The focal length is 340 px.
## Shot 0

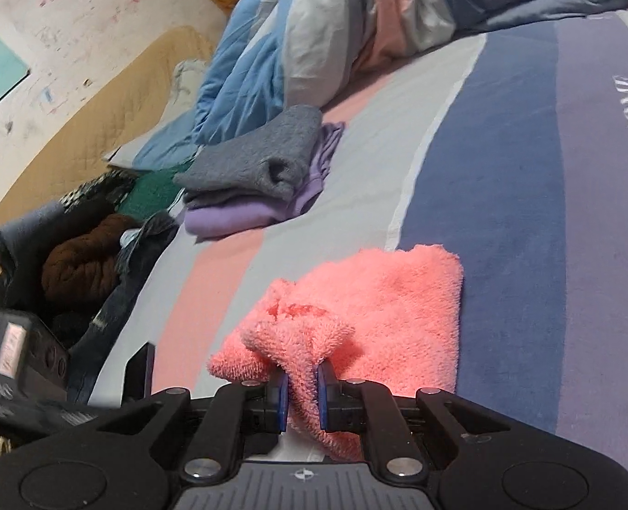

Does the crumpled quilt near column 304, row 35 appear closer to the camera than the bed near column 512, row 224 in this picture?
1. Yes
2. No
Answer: 2.
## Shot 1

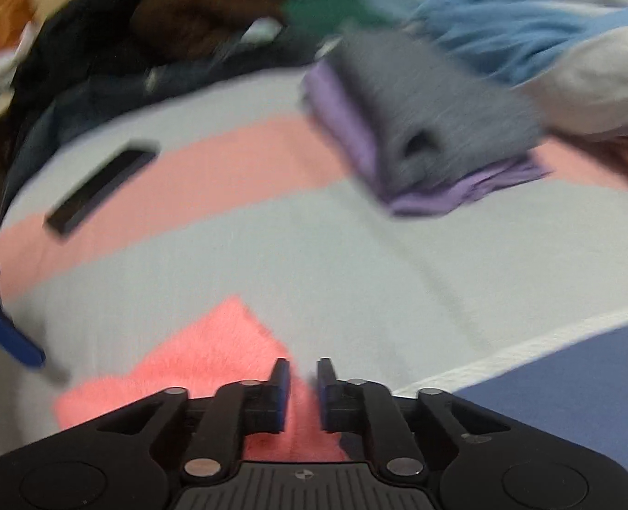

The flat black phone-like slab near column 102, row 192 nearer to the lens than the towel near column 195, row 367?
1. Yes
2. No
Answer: 2.
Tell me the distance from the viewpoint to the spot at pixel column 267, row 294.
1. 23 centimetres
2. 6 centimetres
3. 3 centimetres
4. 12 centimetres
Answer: 1.
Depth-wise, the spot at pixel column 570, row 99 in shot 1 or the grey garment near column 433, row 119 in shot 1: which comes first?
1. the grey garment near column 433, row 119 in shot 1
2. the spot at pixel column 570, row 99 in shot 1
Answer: 1.
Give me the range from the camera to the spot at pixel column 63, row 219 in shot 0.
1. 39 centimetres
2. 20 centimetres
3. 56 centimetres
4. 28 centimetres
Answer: 3.
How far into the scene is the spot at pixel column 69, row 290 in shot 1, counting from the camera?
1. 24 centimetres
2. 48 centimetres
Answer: 1.
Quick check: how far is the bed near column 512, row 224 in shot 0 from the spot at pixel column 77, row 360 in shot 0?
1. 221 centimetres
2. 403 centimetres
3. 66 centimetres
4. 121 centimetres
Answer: 3.
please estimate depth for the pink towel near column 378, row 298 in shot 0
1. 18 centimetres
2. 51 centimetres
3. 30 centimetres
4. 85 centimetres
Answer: 1.
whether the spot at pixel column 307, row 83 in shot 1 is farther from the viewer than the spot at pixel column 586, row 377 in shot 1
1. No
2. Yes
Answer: 2.
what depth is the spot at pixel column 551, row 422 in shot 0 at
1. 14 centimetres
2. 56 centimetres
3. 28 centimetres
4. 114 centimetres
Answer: 1.
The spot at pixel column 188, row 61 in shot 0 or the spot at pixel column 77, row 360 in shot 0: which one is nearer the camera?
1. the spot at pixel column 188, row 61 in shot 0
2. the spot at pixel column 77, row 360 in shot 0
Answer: 2.
